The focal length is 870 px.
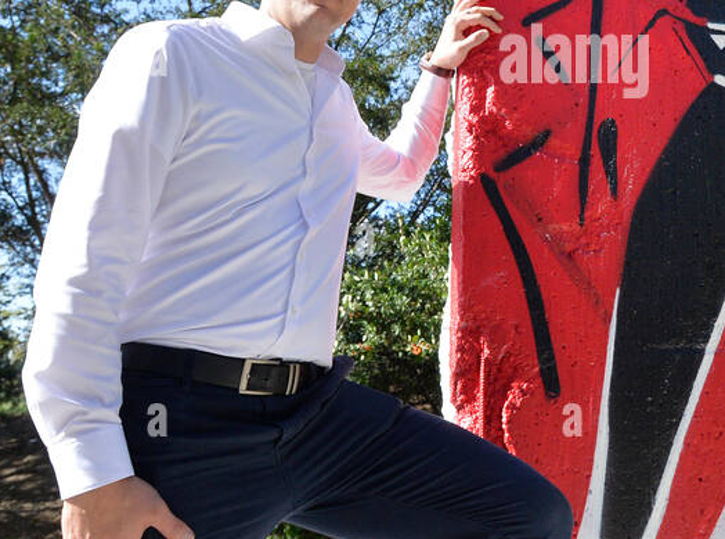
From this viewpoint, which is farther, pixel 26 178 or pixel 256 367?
pixel 26 178

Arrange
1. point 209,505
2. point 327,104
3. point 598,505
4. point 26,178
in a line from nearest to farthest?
point 209,505, point 327,104, point 598,505, point 26,178

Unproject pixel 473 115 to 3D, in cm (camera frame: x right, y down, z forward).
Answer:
(38, -53, 298)

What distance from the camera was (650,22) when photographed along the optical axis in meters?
3.04

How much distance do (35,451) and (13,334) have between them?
1.51 meters

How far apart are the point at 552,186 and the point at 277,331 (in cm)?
124

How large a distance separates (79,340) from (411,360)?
5.05 meters

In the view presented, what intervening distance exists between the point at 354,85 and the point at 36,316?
697cm

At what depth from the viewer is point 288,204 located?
2275mm

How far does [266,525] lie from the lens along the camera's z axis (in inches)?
84.8

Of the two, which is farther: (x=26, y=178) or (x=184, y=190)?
(x=26, y=178)

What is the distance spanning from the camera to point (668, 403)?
2.96m

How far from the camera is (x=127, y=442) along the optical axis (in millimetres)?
2051

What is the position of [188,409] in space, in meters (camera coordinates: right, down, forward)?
(-0.34, 0.28, 2.06)

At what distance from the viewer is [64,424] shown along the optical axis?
1.90 metres

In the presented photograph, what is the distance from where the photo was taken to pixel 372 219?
8.35 metres

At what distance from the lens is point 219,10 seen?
33.7ft

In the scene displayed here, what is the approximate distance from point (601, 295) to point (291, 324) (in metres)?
1.24

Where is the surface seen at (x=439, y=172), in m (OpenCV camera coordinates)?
(0.71, -0.89, 8.05)

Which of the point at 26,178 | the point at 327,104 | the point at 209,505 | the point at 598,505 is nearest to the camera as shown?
the point at 209,505

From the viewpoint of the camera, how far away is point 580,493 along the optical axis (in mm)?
2904

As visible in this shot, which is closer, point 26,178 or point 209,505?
point 209,505

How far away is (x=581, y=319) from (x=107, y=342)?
158 centimetres
